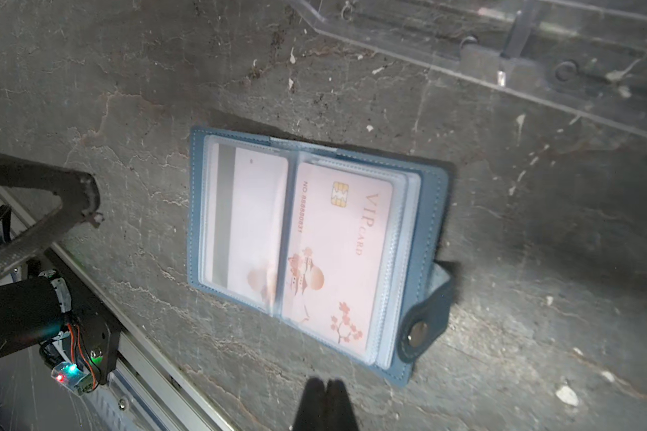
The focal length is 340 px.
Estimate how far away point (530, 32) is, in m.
0.133
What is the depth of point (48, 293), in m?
0.347
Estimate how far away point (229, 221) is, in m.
0.216
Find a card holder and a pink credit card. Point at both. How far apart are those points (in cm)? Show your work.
Card holder: pixel (314, 223), depth ≈ 18.4 cm
Pink credit card: pixel (342, 203), depth ≈ 17.4 cm
Difference in the image plane ≈ 1.8 cm
Depth difference = 18.4 - 17.4 = 1.0 cm
Straight-line distance = sqrt(difference in the image plane^2 + depth difference^2) = sqrt(1.8^2 + 1.0^2) = 2.1 cm
